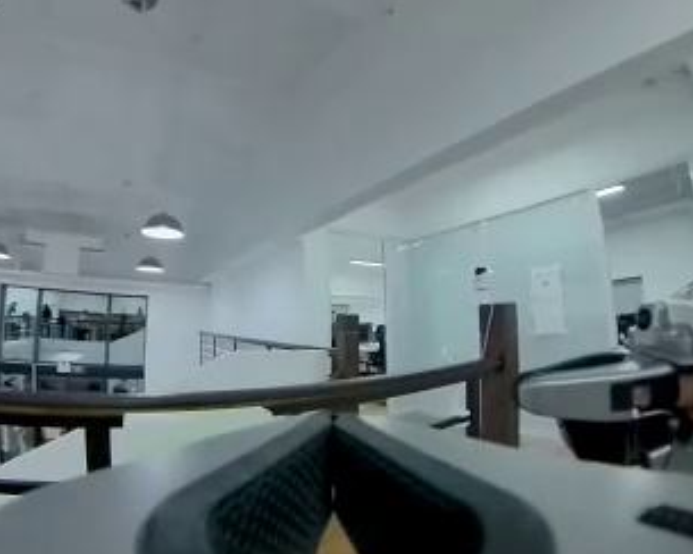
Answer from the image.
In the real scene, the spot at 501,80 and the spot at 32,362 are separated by 8.1 m, point to point.
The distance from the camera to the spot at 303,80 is 3.1 m.
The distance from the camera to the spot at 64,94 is 2.7 m.
